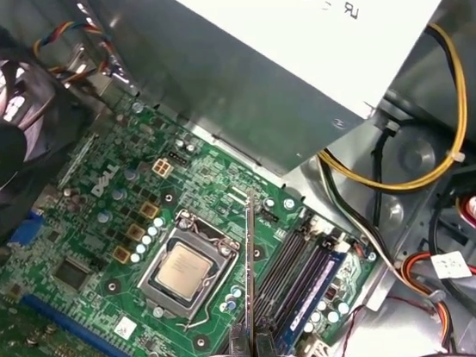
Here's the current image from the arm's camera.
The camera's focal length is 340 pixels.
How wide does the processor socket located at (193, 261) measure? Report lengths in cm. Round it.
5
